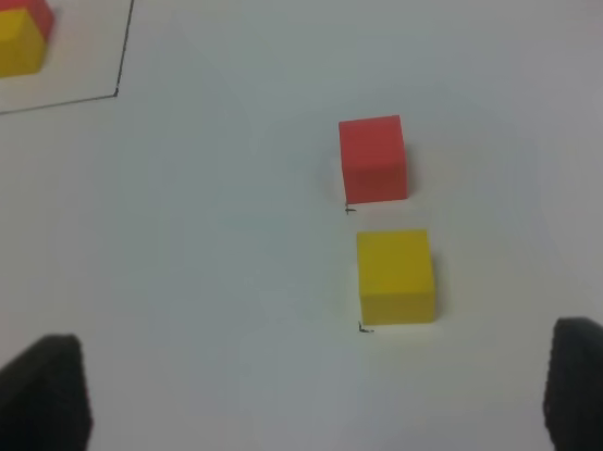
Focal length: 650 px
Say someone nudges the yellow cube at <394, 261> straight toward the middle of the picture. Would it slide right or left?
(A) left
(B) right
(A) left
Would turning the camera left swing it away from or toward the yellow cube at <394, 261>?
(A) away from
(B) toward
(A) away from
